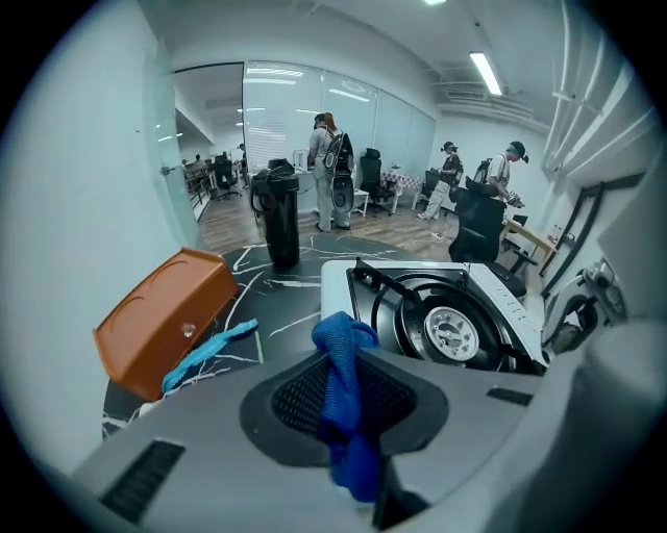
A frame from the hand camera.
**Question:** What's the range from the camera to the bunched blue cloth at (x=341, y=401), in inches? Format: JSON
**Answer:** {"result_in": 3.5}

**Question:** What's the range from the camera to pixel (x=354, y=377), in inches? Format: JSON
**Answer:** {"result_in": 3.7}

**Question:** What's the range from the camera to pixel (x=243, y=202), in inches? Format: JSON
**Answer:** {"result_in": 125.0}

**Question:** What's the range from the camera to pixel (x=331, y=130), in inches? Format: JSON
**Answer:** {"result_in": 59.8}

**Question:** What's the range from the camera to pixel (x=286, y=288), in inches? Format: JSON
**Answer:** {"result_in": 11.6}

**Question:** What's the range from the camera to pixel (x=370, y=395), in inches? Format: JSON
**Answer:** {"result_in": 3.2}

